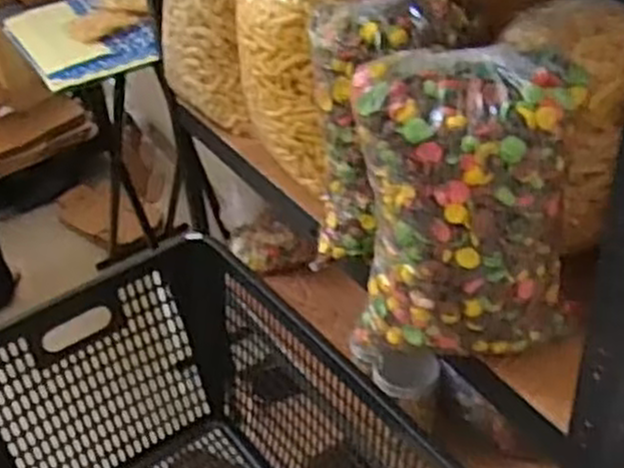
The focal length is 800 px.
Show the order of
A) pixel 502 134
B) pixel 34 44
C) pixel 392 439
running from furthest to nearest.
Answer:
pixel 34 44 → pixel 392 439 → pixel 502 134

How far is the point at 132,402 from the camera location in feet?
3.812

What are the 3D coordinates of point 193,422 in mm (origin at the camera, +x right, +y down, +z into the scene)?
(-182, 289, 1223)

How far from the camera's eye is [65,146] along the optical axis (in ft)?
8.298

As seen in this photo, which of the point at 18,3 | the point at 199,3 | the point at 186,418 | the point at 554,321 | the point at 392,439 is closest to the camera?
the point at 554,321

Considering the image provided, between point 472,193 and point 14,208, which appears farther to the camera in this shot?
point 14,208

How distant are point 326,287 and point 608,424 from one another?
30.15 inches

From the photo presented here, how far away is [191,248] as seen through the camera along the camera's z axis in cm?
111.8

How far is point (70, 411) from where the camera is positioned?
1109 mm

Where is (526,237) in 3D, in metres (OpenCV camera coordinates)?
(0.184, 0.002, 0.696)

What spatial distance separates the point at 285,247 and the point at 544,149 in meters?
0.840

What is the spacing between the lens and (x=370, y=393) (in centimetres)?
86.9

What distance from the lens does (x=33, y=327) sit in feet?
3.335

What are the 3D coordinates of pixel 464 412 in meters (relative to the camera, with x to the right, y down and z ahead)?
(0.211, 0.248, 1.127)

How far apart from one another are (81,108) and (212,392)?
1590 millimetres

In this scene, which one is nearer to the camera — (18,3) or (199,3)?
(199,3)

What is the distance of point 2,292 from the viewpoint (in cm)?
215.5

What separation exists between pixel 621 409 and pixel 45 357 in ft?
2.313

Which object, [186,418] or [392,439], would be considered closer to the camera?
[392,439]

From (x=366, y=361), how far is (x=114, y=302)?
372mm

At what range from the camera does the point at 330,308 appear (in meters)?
1.395

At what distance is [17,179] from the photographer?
2.524 metres

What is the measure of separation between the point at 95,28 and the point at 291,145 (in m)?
0.561
